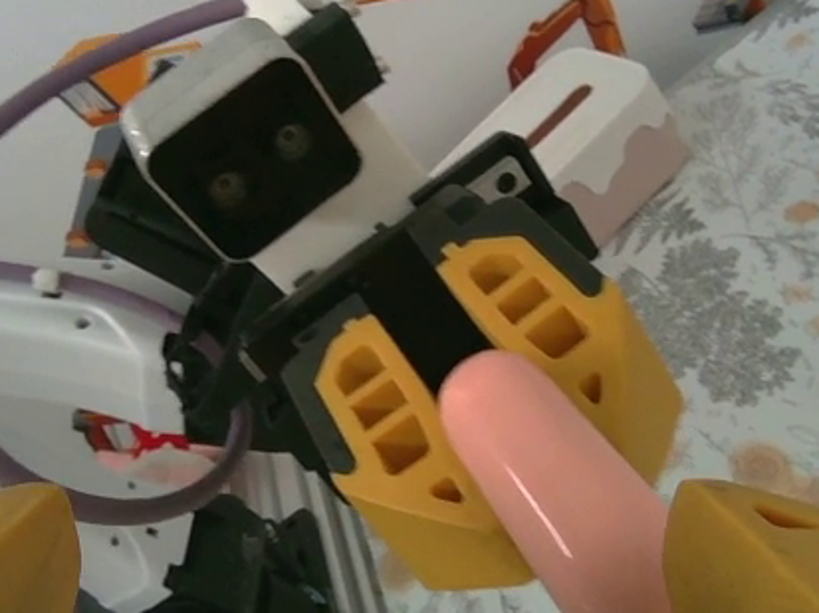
gripper to the case at (x=564, y=508): go left or go right? Answer in JSON.

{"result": "right"}

So how far away from us is the case at (x=564, y=508) in this picture (inches)? A rough figure will do. Answer in JSON.

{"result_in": 4}

